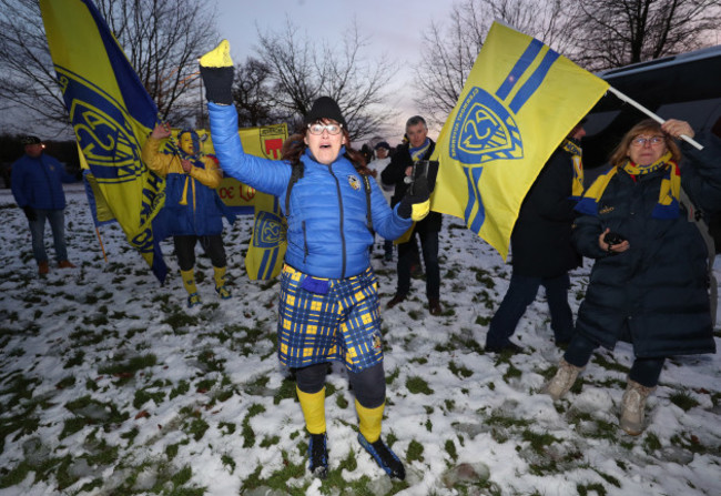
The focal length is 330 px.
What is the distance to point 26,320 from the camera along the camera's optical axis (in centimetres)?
465

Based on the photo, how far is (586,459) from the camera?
7.62 feet

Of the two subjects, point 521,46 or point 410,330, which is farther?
point 410,330

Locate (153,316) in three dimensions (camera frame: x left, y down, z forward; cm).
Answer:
(293, 98, 464)

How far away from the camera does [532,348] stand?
363cm

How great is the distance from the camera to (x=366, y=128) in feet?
70.4

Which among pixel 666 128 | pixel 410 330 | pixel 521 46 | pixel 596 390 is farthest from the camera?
pixel 410 330

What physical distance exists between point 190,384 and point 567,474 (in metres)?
3.29

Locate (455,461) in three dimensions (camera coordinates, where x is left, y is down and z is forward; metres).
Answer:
(-0.69, 1.54, 2.37)

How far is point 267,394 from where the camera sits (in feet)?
10.2

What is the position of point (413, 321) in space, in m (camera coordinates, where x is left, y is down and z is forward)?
(-0.70, 0.97, 4.32)

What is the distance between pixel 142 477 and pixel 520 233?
3.59 meters

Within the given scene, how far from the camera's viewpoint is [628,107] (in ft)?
22.1

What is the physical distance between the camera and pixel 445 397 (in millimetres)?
2980

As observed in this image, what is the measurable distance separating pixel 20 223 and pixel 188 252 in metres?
9.99

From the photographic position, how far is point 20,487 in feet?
7.54

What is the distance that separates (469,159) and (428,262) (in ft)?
6.40

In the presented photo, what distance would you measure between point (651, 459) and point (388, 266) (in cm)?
454

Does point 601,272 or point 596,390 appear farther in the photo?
point 596,390

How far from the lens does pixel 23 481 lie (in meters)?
2.35

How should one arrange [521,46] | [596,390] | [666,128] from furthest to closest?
1. [596,390]
2. [521,46]
3. [666,128]

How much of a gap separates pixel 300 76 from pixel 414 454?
21.7 metres

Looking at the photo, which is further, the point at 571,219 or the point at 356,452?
the point at 571,219
